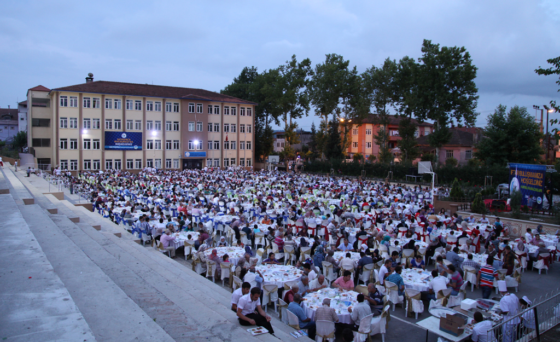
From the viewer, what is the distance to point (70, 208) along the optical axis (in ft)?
47.8

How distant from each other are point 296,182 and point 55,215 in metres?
19.6

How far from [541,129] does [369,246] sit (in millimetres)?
40102

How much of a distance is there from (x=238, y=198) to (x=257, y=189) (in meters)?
3.81

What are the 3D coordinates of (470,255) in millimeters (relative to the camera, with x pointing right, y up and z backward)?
(5228, -2317, -9391)

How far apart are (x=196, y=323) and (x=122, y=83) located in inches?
1840

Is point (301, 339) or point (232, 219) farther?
point (232, 219)

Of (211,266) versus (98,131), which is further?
(98,131)

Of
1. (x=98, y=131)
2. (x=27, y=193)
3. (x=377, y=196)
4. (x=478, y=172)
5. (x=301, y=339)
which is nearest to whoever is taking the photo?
(x=301, y=339)

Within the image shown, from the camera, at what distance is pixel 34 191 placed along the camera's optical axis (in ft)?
55.7

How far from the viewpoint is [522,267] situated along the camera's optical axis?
1024cm

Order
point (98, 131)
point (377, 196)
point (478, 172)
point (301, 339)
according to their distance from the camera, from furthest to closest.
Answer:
point (98, 131) > point (478, 172) > point (377, 196) > point (301, 339)

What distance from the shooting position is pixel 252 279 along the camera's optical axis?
306 inches

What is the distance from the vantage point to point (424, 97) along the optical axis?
3925 cm

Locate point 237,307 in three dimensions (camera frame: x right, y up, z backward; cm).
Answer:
(-72, -234, -584)

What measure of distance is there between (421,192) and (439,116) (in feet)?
65.9

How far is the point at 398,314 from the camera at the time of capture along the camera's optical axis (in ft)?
25.5

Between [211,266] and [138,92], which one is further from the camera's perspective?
[138,92]

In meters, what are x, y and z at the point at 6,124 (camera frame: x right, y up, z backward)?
(-57.99, 9.85, -72.31)

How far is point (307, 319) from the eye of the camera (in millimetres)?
6516

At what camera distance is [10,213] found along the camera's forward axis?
8484 mm

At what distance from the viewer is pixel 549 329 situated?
6.65 metres

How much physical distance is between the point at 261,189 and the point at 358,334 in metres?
17.0
